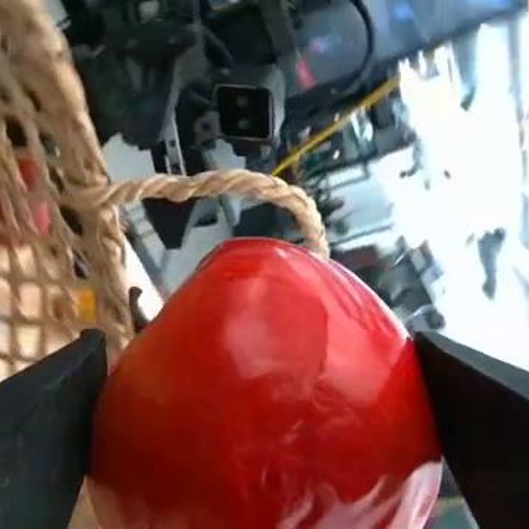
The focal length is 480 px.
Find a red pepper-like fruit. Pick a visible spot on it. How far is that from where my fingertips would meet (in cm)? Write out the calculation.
Where the fingertips would meet: pixel (267, 348), depth ≈ 10.9 cm
Red pepper-like fruit: pixel (268, 385), depth ≈ 8.0 cm
Ahead = object depth - fingertip depth = 8.0 - 10.9 = -2.9 cm
Right of the fingertips ≈ -0.3 cm
Down from the fingertips ≈ 0.1 cm
Straight-line distance = √(ahead² + right² + down²) = √((-2.9)² + (-0.3)² + 0.1²) = 2.9 cm
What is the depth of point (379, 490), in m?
0.081
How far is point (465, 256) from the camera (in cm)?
398.6
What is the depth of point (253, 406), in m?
0.079
